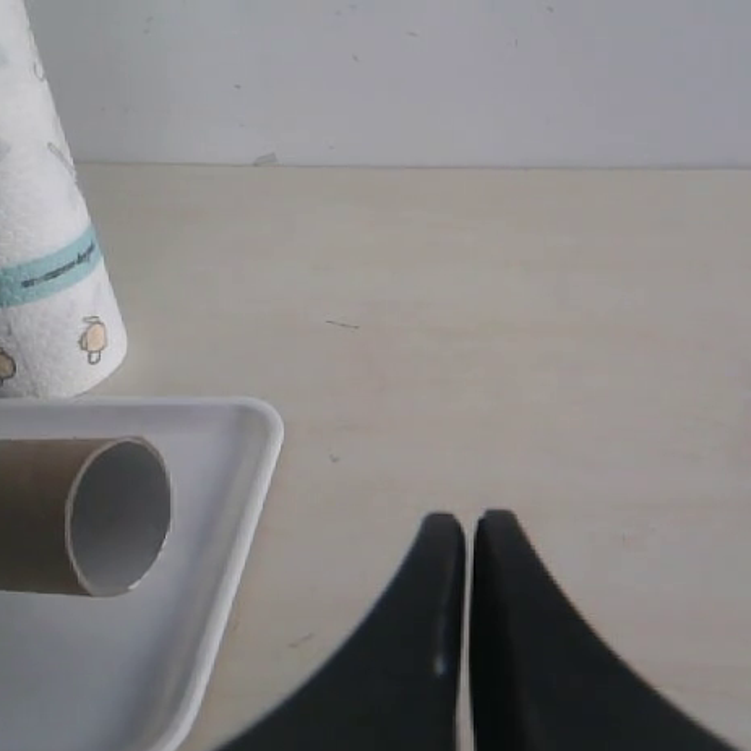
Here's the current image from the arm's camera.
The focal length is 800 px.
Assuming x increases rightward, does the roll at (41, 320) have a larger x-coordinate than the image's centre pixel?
No.
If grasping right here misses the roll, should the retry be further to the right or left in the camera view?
Left.
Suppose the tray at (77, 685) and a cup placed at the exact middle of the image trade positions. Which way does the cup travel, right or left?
Left.
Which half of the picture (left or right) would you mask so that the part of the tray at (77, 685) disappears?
Left.
